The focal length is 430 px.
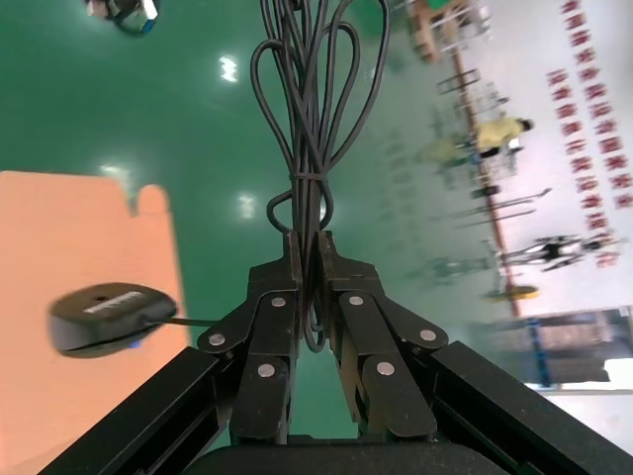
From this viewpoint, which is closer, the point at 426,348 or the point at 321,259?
the point at 426,348

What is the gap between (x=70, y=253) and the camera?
16.37 inches

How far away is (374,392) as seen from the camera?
0.082 meters

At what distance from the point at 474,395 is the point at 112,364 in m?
0.429

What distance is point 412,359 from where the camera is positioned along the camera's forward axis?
0.101m

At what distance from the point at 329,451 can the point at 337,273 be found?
69 mm

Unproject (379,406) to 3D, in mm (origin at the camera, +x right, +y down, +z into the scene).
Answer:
(11, 30, 78)

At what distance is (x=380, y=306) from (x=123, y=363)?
40.9 cm

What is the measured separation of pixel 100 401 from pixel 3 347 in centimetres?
10.7

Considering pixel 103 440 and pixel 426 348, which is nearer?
pixel 103 440

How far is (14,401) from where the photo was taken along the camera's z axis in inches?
13.61

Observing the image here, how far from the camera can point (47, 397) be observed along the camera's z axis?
36.9 centimetres

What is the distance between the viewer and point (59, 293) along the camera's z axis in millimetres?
398

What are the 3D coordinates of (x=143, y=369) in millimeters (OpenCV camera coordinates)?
(-190, 145, 457)

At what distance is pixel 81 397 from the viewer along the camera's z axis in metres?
0.394

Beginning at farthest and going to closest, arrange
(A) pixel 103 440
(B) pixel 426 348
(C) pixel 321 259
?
(C) pixel 321 259 → (B) pixel 426 348 → (A) pixel 103 440

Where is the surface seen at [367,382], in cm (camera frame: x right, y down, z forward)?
(1.0, 2.9, 8.6)

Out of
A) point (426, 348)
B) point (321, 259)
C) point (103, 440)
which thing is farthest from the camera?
point (321, 259)

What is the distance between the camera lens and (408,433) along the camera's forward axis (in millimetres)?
73

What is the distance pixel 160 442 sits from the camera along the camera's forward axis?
78 millimetres

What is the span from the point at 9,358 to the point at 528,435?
413mm

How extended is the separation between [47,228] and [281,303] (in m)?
0.385
